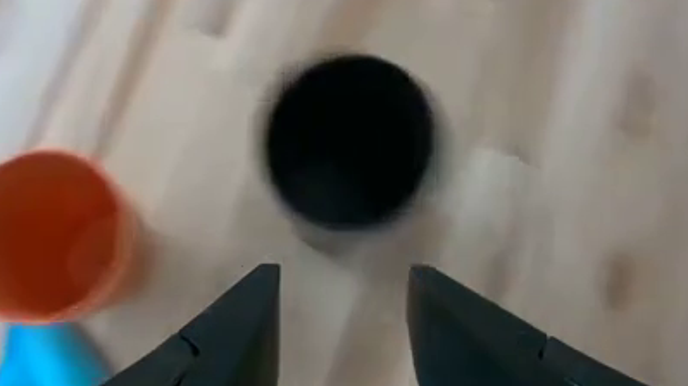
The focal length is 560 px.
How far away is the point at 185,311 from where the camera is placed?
13.08 inches

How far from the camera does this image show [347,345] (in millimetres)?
338

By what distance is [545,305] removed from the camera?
35.4 centimetres

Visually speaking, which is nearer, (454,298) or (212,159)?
(454,298)

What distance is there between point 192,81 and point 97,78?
0.06 m

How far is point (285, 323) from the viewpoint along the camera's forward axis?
337mm

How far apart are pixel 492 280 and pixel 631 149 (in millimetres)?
131

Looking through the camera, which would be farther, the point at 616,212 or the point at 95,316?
the point at 616,212

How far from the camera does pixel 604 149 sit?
0.38 m

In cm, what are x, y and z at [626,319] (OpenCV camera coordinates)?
(17.4, 7.8, 35.6)

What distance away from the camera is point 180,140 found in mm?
356

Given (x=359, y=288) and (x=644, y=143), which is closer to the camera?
(x=359, y=288)

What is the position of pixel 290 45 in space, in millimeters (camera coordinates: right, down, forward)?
(-37, -100, 378)

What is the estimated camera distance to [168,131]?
357 millimetres

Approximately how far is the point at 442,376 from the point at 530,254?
290mm

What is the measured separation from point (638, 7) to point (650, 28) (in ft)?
0.06

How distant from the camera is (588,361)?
2.81 inches

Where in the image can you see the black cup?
(349,140)
